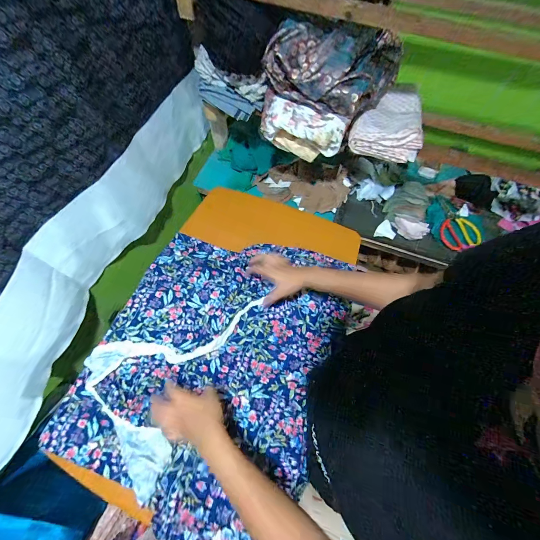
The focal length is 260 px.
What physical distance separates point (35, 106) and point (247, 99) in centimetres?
47.0

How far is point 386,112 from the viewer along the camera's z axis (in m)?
0.715

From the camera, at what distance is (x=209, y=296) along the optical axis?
635 mm

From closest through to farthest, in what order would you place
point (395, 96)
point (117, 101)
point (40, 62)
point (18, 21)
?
point (18, 21) < point (40, 62) < point (117, 101) < point (395, 96)

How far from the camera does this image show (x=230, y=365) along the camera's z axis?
566 mm

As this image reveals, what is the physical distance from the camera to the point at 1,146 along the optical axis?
0.442m

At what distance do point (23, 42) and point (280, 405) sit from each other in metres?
0.758

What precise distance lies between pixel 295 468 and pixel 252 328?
0.272 meters

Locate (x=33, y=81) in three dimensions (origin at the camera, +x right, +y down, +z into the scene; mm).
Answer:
(-399, -317, 445)

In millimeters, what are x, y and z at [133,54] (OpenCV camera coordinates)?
(-318, -503, 617)

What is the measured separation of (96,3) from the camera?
1.672 feet

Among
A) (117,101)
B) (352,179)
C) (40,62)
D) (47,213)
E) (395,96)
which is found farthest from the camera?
(352,179)

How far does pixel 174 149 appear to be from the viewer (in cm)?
90.8

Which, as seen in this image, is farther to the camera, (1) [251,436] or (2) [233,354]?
(2) [233,354]

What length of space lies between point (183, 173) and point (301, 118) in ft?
1.725

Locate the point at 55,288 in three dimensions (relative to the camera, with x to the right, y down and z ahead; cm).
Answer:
(-53.1, 4.6, 65.5)

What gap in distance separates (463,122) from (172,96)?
88.7 cm

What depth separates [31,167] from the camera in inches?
19.44

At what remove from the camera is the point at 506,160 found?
787 millimetres

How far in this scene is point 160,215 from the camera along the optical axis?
104.6 centimetres

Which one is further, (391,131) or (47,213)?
(391,131)

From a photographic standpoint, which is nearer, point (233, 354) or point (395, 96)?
point (233, 354)

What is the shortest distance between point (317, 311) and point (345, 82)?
20.29 inches
